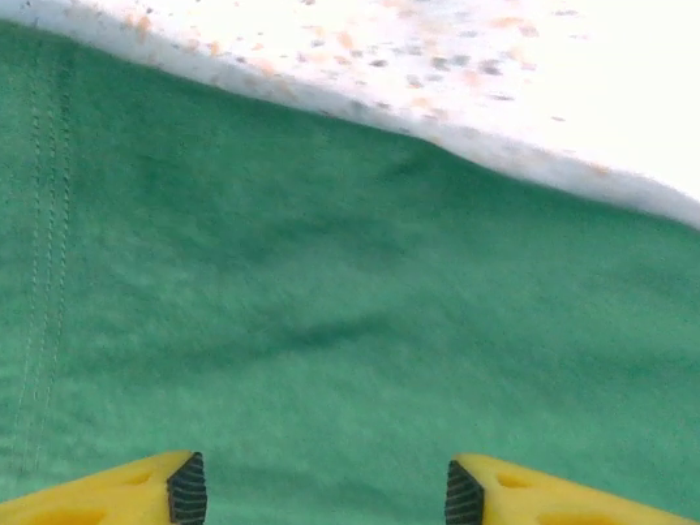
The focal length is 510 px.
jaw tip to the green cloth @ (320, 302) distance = 55 millimeters
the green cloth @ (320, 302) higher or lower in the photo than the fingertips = higher
